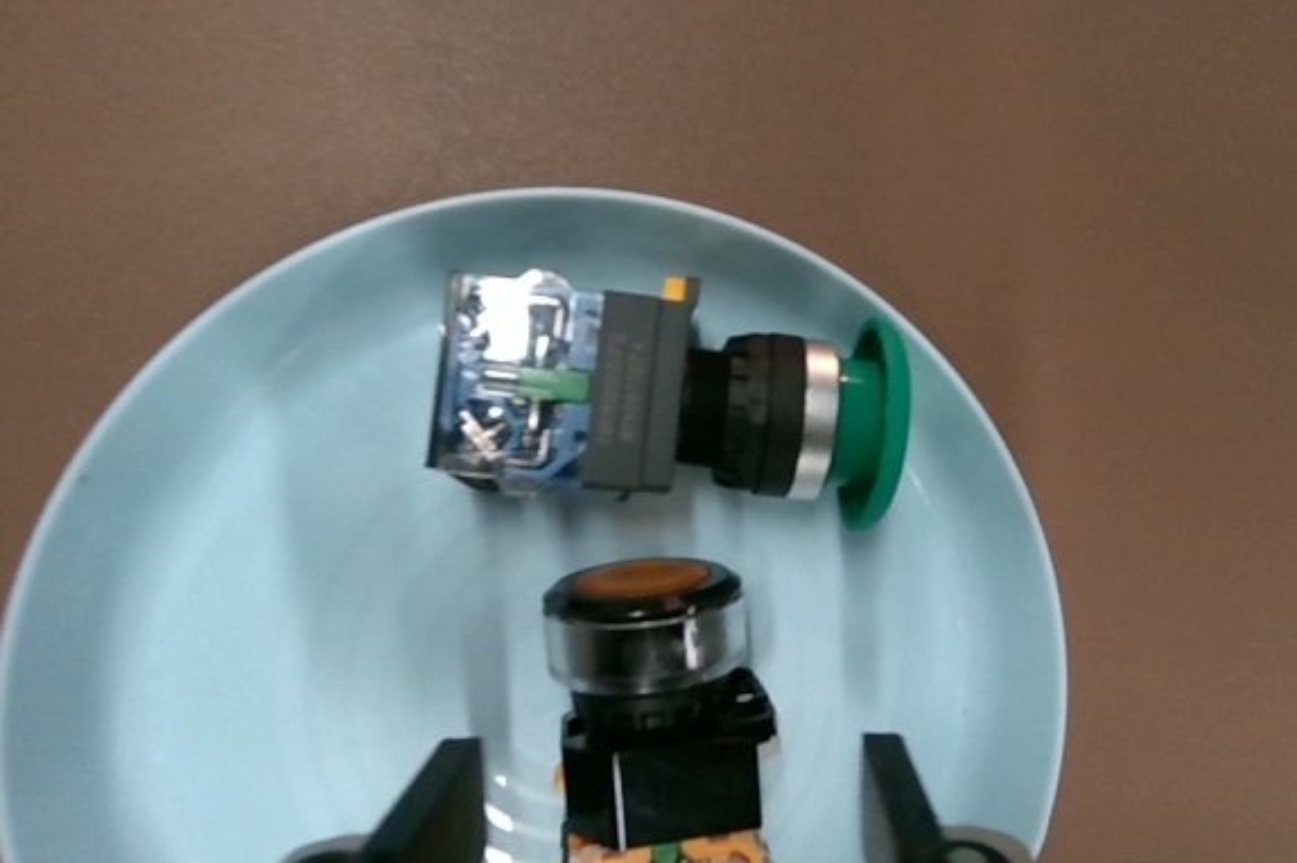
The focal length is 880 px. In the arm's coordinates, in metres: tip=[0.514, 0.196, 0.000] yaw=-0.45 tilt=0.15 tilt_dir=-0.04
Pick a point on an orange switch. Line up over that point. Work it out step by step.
Orange switch: pixel (656, 760)
Going straight down, the gripper lands at: (675, 772)
Offset right in the image ≈ -0.004 m
Offset up in the image ≈ 0.010 m
Image right, in the arm's axes = (cos(yaw), sin(yaw)) = (cos(-0.45), sin(-0.45)) = (0.900, -0.435)
Image up, in the arm's axes = (-sin(yaw), cos(yaw)) = (0.435, 0.900)
Move = offset right × image right + offset up × image up = -0.004 × (0.900, -0.435) + 0.010 × (0.435, 0.900) = (0.001, 0.011) m
Goal = tip + move = (0.514, 0.196) + (0.001, 0.011) = (0.515, 0.207) m
Distance to move = √(0.001² + 0.011²) = 0.011 m
Lined up to begin with (within 0.02 m)? 0.011 < 0.02, so yes
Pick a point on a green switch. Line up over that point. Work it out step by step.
Green switch: pixel (656, 394)
Going straight down, the gripper lands at: (675, 772)
Offset right in the image ≈ -0.003 m
Offset up in the image ≈ 0.071 m
Image right, in the arm's axes = (cos(yaw), sin(yaw)) = (cos(-0.45), sin(-0.45)) = (0.900, -0.435)
Image up, in the arm's axes = (-sin(yaw), cos(yaw)) = (0.435, 0.900)
Move = offset right × image right + offset up × image up = -0.003 × (0.900, -0.435) + 0.071 × (0.435, 0.900) = (0.028, 0.065) m
Goal = tip + move = (0.514, 0.196) + (0.028, 0.065) = (0.542, 0.261) m
Distance to move = √(0.028² + 0.065²) = 0.071 m
Lined up to begin with (within 0.02 m)? 0.071 ≥ 0.02, so no
